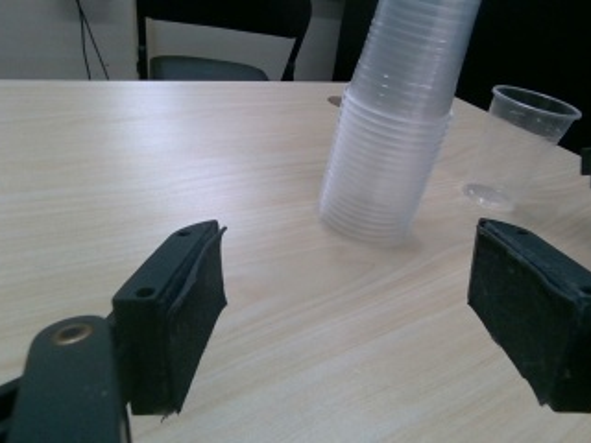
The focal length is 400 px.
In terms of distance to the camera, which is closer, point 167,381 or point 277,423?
point 167,381

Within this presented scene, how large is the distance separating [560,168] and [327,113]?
28.5 cm

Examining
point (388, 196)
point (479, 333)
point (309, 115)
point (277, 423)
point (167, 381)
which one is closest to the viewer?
point (167, 381)

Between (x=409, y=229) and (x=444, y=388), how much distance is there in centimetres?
12.3

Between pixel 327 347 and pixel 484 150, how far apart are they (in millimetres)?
236

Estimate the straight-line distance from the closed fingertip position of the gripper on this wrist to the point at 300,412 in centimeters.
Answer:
9.6

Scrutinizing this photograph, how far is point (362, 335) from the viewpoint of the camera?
0.212 m

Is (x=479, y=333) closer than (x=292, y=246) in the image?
Yes

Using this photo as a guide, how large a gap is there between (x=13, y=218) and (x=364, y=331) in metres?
0.217

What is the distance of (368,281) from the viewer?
0.247 m

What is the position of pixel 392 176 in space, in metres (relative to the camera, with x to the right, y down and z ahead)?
(0.060, -0.028, 0.246)

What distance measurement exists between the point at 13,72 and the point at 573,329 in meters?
1.582

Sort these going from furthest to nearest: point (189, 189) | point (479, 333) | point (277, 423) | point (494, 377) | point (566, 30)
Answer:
point (566, 30), point (189, 189), point (479, 333), point (494, 377), point (277, 423)

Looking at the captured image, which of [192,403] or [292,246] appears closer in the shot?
[192,403]

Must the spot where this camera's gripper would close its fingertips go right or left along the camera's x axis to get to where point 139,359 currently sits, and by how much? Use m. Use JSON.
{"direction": "left", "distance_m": 0.040}

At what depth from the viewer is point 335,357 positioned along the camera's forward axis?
19.8 centimetres

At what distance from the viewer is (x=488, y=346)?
0.717ft

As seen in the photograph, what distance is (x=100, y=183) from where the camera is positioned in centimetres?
28.8

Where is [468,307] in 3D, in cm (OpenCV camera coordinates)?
(10.6, 5.3, 24.1)

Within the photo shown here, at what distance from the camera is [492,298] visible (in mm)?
90

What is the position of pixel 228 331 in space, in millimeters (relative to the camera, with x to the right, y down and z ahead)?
(-34, 55, 201)

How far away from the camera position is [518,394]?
195mm

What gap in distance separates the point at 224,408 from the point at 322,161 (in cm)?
25.1

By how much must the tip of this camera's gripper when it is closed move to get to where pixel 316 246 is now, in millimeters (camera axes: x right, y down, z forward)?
(1, 9, 154)

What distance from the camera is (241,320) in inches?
8.16

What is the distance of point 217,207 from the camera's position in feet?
0.940

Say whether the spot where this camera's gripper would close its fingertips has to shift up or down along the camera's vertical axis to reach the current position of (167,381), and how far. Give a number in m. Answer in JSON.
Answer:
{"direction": "down", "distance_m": 0.021}
